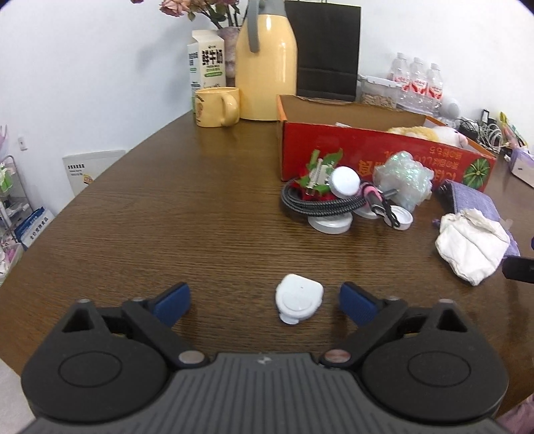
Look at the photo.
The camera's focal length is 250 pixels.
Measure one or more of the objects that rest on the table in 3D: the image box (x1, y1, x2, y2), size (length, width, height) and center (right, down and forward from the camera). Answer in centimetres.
- small white plastic object: [275, 274, 323, 325]; [2.7, 2.6, 1.6]; [1.8, 5.4, 14.7] cm

